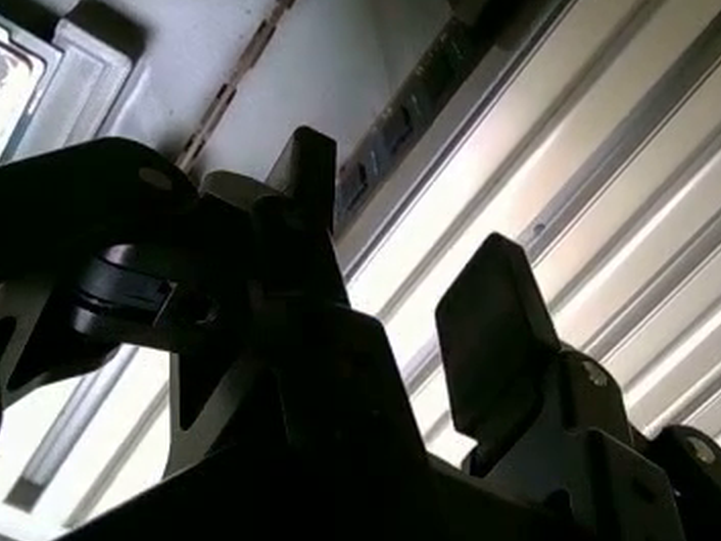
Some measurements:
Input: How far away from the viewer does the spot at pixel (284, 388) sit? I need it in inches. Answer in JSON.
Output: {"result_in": 3.3}
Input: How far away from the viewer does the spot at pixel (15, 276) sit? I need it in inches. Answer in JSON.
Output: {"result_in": 3.3}
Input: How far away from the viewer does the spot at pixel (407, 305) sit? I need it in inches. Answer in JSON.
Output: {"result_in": 9.1}
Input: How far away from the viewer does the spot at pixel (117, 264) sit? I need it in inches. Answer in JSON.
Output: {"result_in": 3.9}
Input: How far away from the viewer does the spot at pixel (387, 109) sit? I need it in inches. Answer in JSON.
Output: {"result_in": 7.6}
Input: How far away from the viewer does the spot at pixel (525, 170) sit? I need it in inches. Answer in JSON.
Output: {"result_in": 8.3}
